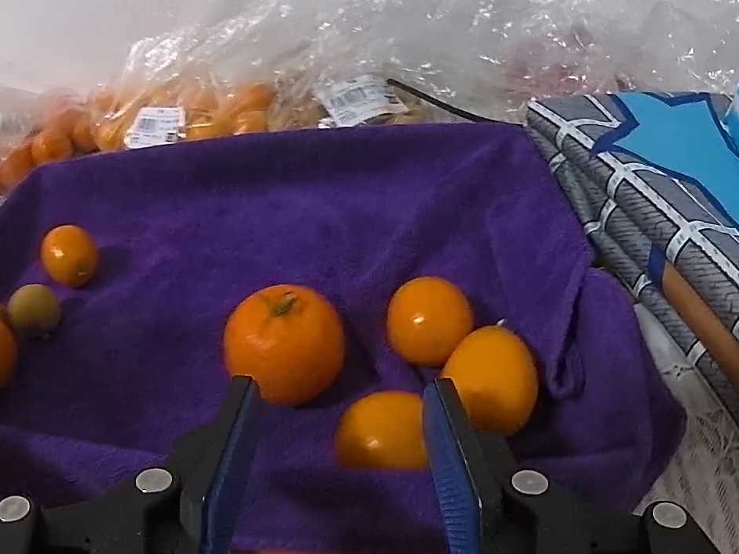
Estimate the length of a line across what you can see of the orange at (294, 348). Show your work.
Physical span ≈ 4.1 cm
Edges: (237, 306), (334, 378)
Span in the image = sqrt((334 - 237)^2 + (378 - 306)^2) = 121 px
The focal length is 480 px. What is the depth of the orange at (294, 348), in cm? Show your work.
Depth = focal length * physical span / span in the image = 480 * 4.1 / 121 = 16.3 cm
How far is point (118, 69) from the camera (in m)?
0.404
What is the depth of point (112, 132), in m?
0.363
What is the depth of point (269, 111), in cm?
33.5
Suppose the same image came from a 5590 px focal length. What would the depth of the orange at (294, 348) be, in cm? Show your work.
Depth = focal length * physical span / span in the image = 5590 * 4.1 / 121 = 189.4 cm
